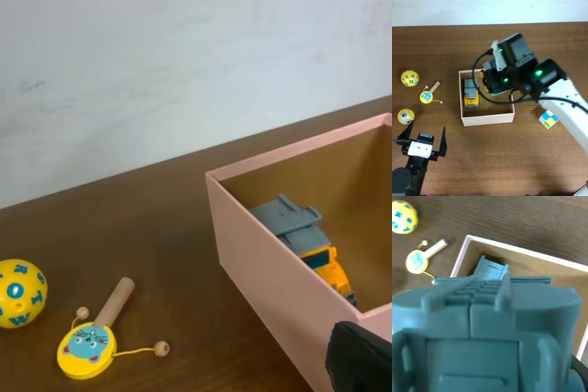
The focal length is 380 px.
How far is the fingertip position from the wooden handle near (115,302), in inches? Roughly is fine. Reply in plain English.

About 10 in from the wooden handle near (115,302).

